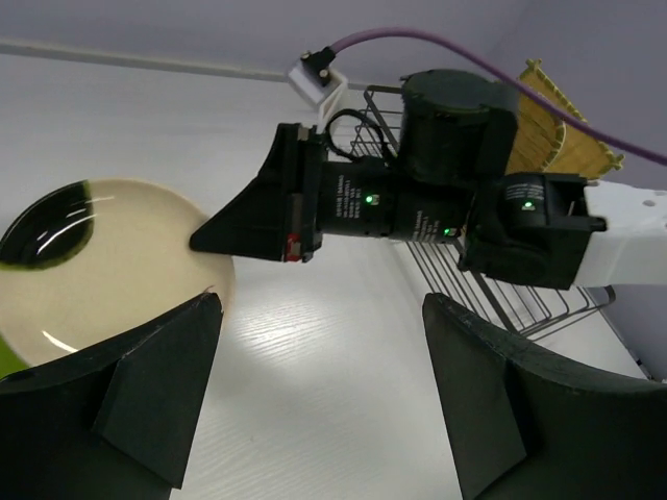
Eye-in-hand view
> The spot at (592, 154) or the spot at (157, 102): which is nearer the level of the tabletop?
The spot at (157, 102) is lower.
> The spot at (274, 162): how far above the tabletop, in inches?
It's 7.5 inches up.
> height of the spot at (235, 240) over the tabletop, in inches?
Its height is 5.3 inches.
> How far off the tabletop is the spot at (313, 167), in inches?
Its height is 8.2 inches.
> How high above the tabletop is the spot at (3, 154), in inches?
It's 0.0 inches up.
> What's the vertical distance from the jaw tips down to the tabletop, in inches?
I'd estimate 10.2 inches.
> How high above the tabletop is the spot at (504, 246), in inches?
Its height is 9.5 inches.
